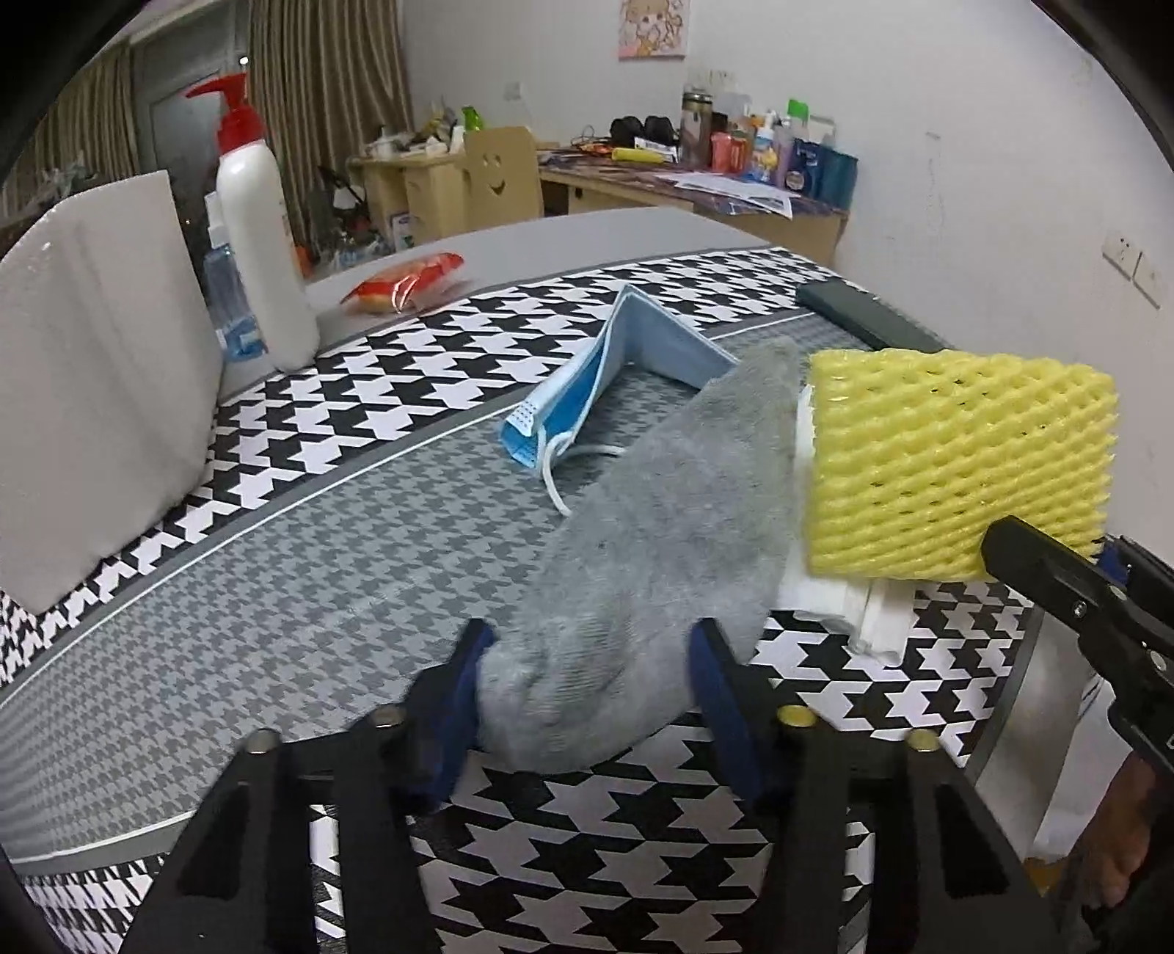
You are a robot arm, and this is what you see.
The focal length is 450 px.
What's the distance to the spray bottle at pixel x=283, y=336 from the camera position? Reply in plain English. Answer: I'd estimate 204 millimeters.
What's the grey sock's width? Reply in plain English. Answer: That'd be about 65 millimeters.
